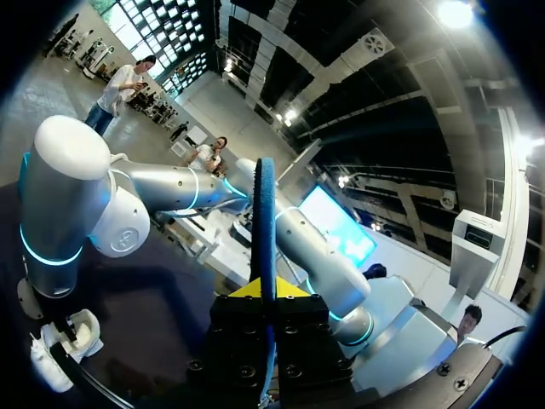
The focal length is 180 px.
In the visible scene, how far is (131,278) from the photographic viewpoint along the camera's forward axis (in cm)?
46.7

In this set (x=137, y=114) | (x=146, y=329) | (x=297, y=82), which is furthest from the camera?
(x=137, y=114)

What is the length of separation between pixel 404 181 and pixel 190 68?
10.591 m

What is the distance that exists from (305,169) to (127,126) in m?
7.576

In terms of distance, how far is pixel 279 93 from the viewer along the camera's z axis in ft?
20.912

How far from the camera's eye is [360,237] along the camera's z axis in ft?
6.247

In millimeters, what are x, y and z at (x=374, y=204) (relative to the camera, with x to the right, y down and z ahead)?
(4734, -208, 7319)

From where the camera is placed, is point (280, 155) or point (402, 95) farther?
point (280, 155)

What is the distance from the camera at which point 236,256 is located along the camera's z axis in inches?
128.95

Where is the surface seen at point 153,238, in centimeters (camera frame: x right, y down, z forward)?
(-60.3, 15.2, 77.7)

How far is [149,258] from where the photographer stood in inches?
25.10

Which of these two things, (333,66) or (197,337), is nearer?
(197,337)

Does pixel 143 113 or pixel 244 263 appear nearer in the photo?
pixel 244 263

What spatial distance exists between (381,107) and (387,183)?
10.139 ft

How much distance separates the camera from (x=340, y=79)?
149.49 inches

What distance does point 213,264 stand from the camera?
2621 millimetres

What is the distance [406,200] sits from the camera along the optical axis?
5.424 m

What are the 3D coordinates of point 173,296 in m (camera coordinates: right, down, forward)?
(-0.393, 0.352, 0.586)

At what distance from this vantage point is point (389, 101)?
3379 millimetres

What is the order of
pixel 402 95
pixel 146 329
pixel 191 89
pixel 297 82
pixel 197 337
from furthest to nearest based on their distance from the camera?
pixel 191 89 > pixel 297 82 > pixel 402 95 > pixel 197 337 > pixel 146 329

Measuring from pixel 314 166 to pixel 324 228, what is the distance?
7160mm

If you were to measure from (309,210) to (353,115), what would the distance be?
4777 millimetres

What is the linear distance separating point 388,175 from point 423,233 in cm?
320.6
